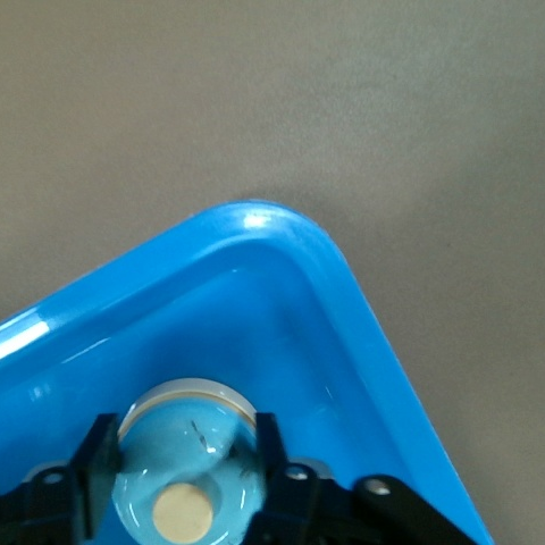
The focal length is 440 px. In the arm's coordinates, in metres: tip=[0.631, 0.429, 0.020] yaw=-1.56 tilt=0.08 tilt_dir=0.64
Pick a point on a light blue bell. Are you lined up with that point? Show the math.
Light blue bell: pixel (189, 471)
Going straight down, the gripper lands at: (184, 434)
Gap right in the picture ≈ 0.003 m
Gap up in the picture ≈ -0.005 m
Picture right, in the arm's axes = (cos(yaw), sin(yaw)) = (cos(-1.56), sin(-1.56)) = (0.011, -1.000)
Picture up, in the arm's axes = (-sin(yaw), cos(yaw)) = (1.000, 0.011)
Move = gap right · picture right + gap up · picture up = 0.003 · (0.011, -1.000) + (-0.005) · (1.000, 0.011) = (-0.005, -0.003) m
New position = tip + move = (0.631, 0.429) + (-0.005, -0.003) = (0.626, 0.426) m
Length of the move = √((-0.005)² + (-0.003)²) = 0.006 m
Lined up (within 0.02 m)? 0.006 < 0.02, so yes
